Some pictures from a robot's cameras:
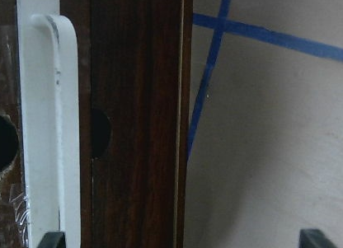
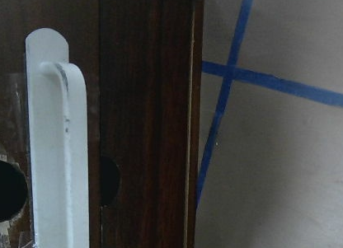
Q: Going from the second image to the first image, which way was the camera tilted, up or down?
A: down
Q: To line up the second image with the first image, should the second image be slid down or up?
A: up
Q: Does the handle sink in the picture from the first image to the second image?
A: yes
